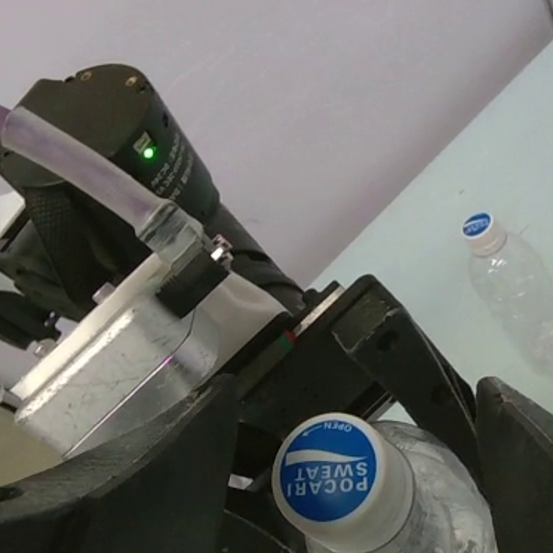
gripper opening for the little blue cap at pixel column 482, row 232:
1.1 in
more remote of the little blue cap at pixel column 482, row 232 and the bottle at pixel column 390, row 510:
the little blue cap
